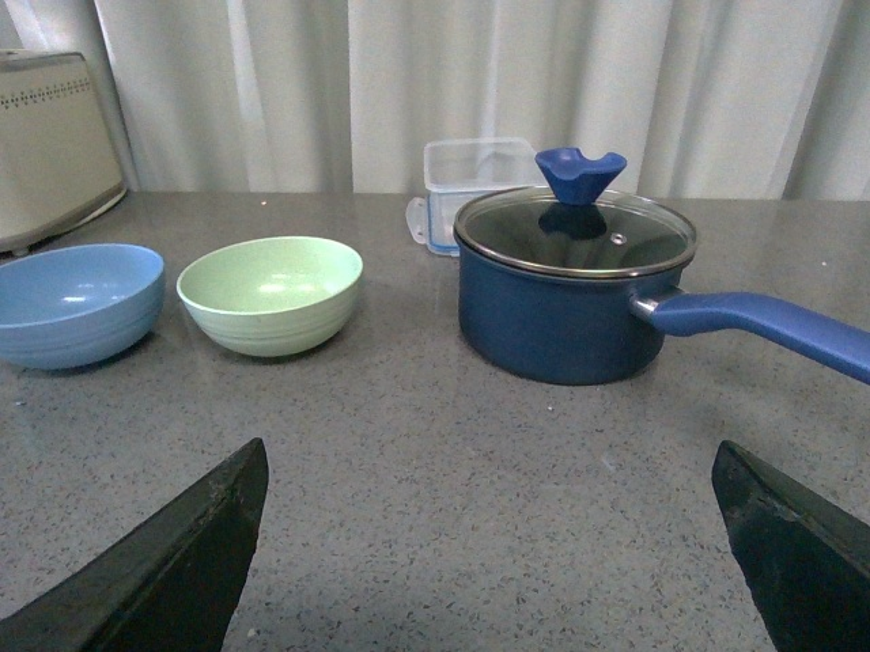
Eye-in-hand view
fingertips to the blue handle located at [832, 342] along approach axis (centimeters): 13.2
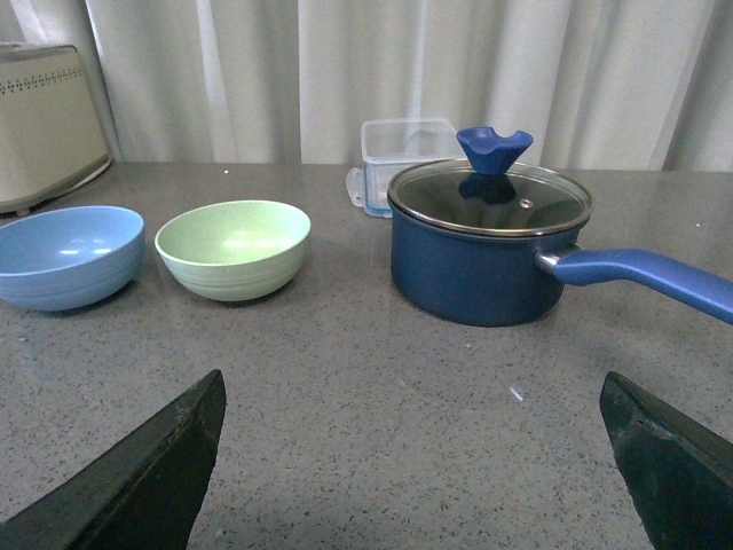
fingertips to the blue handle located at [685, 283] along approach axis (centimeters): 14.0
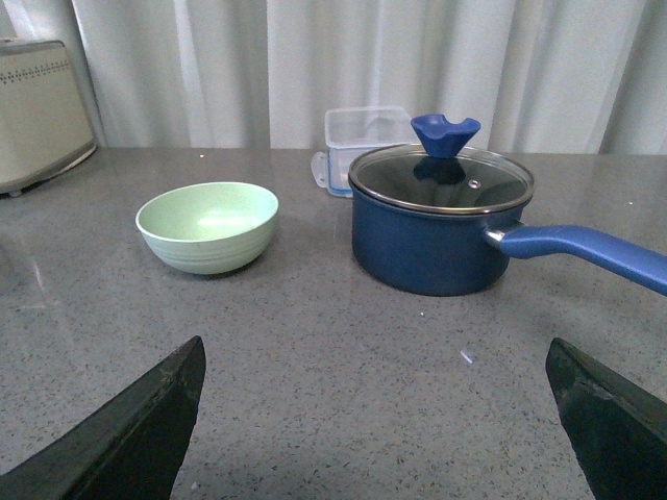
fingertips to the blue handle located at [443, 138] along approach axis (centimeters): 27.6
